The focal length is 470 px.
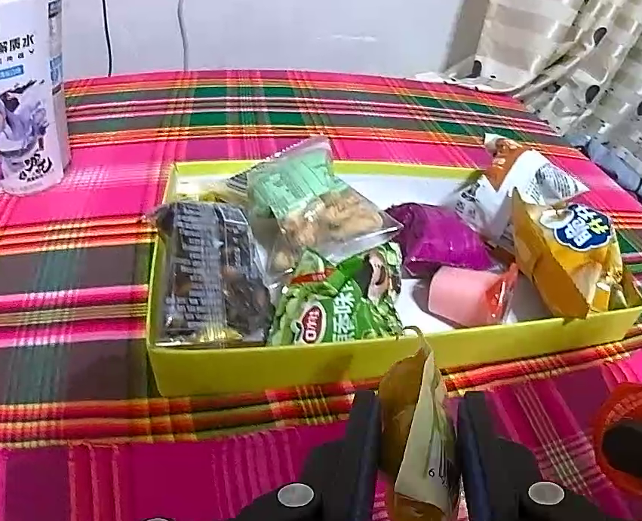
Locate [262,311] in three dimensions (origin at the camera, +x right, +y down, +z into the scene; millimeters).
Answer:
(-28, 23, 217)

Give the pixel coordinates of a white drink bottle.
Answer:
(25, 85)

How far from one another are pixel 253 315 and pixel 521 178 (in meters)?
0.191

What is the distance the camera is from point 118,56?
66.8 centimetres

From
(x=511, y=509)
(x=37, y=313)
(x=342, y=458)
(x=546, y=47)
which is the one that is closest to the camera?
(x=511, y=509)

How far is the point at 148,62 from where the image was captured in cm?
69.0

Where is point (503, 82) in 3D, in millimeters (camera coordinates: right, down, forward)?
(267, -278, 633)

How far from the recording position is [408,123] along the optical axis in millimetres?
478

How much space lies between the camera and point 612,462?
122mm

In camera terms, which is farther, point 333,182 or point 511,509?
point 333,182

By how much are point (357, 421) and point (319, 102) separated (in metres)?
0.442

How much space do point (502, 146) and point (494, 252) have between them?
7.7 cm

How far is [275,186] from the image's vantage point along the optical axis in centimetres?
24.4

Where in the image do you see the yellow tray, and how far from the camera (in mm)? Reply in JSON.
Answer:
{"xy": [298, 365], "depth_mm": 197}

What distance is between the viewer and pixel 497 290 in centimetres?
21.6

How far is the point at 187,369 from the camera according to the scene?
7.36 inches

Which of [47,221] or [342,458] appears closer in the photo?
[342,458]

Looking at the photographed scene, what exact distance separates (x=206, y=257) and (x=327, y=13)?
635 mm

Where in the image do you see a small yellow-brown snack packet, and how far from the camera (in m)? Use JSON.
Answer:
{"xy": [417, 445], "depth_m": 0.095}

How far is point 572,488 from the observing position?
175 millimetres
